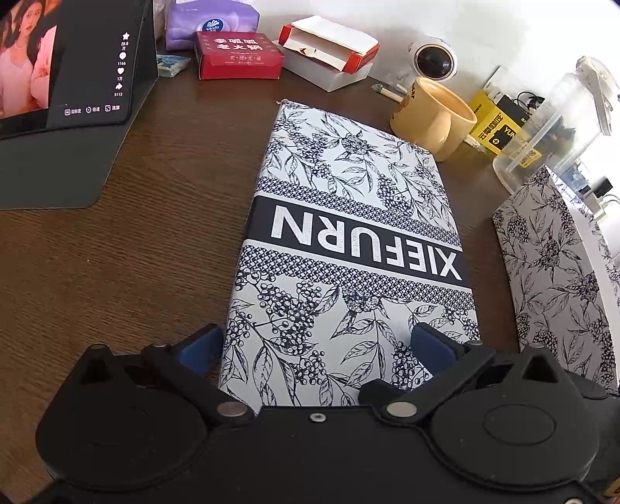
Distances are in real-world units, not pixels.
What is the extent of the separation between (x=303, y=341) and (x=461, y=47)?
0.499 meters

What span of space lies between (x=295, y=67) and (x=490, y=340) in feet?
1.337

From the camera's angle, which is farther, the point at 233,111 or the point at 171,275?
the point at 233,111

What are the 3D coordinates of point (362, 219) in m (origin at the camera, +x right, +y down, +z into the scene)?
(0.028, -0.022, 0.173)

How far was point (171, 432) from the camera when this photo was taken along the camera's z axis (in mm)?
48

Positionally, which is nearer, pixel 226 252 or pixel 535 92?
pixel 226 252

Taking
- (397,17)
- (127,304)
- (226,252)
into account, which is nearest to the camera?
(127,304)

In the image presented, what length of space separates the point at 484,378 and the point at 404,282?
0.282ft

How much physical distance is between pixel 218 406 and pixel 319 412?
0.025m

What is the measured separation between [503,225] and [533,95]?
12.67 inches

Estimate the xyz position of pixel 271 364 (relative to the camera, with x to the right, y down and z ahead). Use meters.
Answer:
(-0.018, 0.046, 0.115)

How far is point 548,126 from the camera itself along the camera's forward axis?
0.271 meters

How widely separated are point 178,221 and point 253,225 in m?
0.075

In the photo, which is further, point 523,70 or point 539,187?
point 523,70

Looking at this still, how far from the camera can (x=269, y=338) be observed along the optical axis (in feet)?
0.396

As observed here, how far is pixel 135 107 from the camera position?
0.226 meters

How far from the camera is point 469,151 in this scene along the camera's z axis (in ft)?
1.360

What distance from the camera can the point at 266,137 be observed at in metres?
0.259

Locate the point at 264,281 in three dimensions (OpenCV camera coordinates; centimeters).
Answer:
(-2.4, 1.2, 13.3)

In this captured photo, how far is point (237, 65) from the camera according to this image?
29.0 cm

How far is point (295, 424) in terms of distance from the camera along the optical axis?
0.057 meters

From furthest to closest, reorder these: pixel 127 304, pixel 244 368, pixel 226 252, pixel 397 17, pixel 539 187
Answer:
pixel 397 17
pixel 539 187
pixel 226 252
pixel 127 304
pixel 244 368

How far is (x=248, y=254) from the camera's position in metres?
0.137
